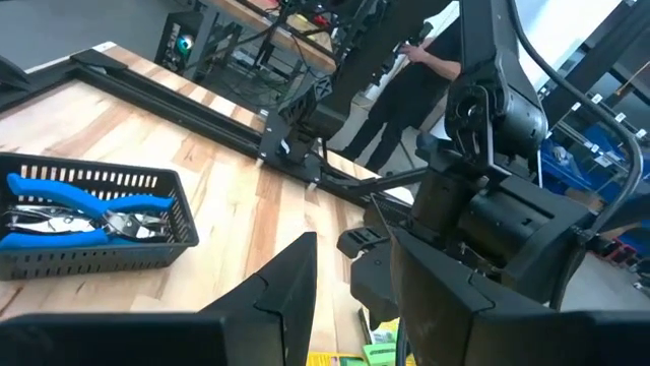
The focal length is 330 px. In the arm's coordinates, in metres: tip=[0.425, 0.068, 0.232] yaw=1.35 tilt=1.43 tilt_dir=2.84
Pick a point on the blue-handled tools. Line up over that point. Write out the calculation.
Blue-handled tools: at (82, 212)
Spot straight below the gripper: below the image
Gap right in the image ≈ -0.165 m
Gap up in the image ≈ 0.169 m
Image right, in the arm's axes = (cos(yaw), sin(yaw)) = (cos(1.35), sin(1.35)) = (0.219, 0.976)
Image up, in the arm's axes = (-sin(yaw), cos(yaw)) = (-0.976, 0.219)
Move = gap right × image right + gap up × image up = -0.165 × (0.219, 0.976) + 0.169 × (-0.976, 0.219) = (-0.201, -0.124) m
New position = tip + move = (0.425, 0.068) + (-0.201, -0.124) = (0.224, -0.056) m
Length of the move = √((-0.201)² + (-0.124)²) = 0.236 m
Lined up to begin with (within 0.02 m)? 0.236 ≥ 0.02, so no
